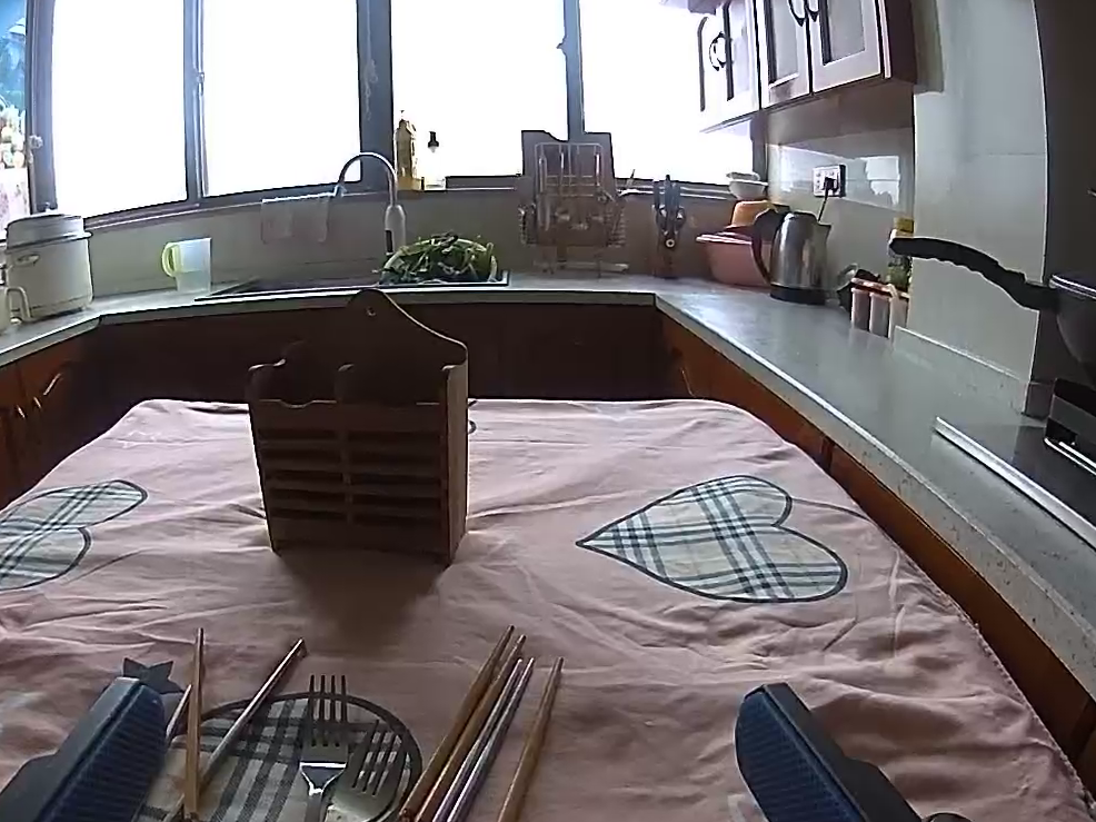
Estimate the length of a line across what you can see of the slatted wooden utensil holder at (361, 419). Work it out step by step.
Physical size ≈ 18.9 cm
Edges: (357, 294), (357, 546)
Size in the image = 546 - 294 = 252 px
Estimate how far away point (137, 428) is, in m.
0.798
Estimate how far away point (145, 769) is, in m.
0.097
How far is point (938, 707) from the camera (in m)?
0.287
